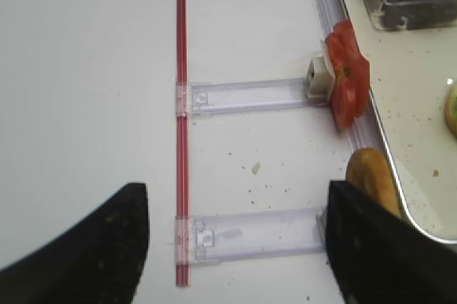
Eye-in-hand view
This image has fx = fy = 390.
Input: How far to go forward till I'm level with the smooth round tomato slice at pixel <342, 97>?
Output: Around 22.4 cm forward.
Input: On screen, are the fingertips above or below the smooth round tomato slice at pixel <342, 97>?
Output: The fingertips appear below the smooth round tomato slice at pixel <342, 97> in the image.
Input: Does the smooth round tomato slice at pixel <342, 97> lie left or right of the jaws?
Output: For the smooth round tomato slice at pixel <342, 97>, it's right.
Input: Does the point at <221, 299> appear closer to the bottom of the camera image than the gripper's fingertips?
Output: Yes.
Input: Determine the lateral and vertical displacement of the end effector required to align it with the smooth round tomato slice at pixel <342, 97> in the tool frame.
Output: To center the smooth round tomato slice at pixel <342, 97> on the tool axis, the gripper moves 9.6 cm right and 3.8 cm down.
